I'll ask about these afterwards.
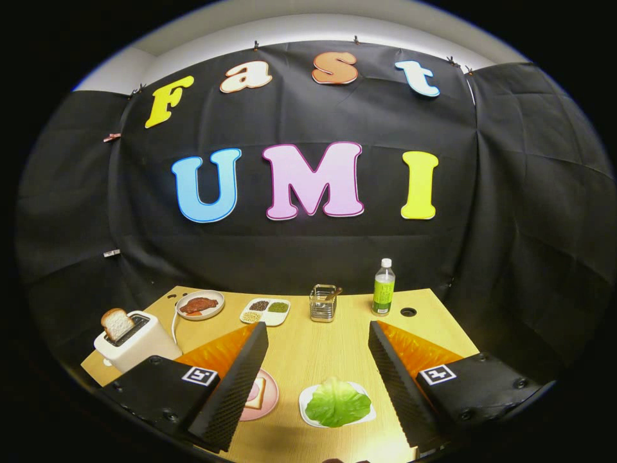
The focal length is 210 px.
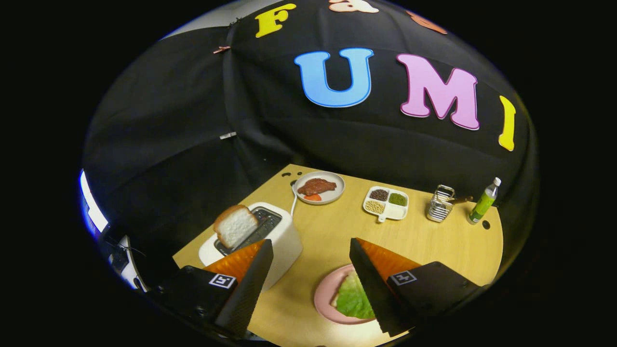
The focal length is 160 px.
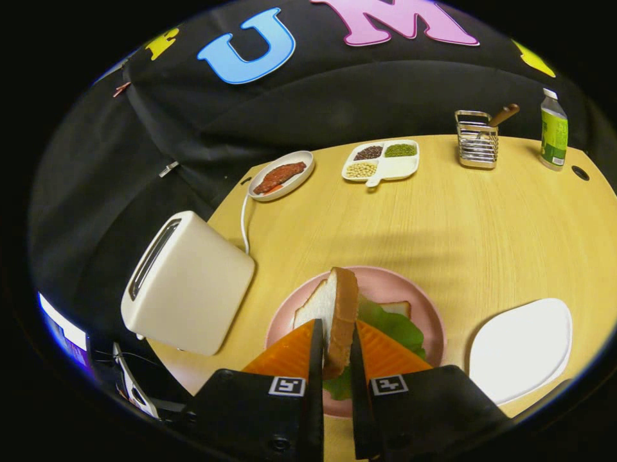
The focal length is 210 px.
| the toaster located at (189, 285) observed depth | 244 millimeters |
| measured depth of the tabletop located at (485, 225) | 210 millimeters |
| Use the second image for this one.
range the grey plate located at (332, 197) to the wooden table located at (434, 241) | 410 millimeters |
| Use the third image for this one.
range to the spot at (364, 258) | 276 millimeters |
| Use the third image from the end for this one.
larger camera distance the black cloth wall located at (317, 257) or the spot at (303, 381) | the black cloth wall located at (317, 257) |
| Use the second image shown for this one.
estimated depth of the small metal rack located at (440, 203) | 387 millimeters |
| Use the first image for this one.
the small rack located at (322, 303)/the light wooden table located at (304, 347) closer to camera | the light wooden table |
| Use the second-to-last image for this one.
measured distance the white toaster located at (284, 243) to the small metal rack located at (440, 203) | 489 millimeters |
